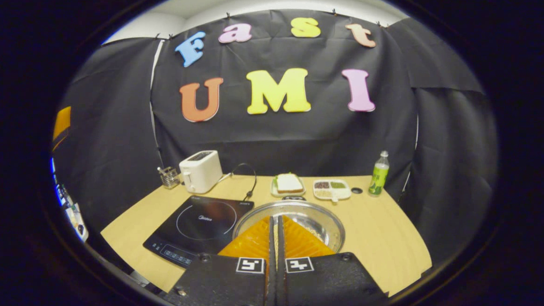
camera-to-white toaster distance (millimeters) = 601
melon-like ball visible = N
the green bottle camera distance (millimeters) = 464
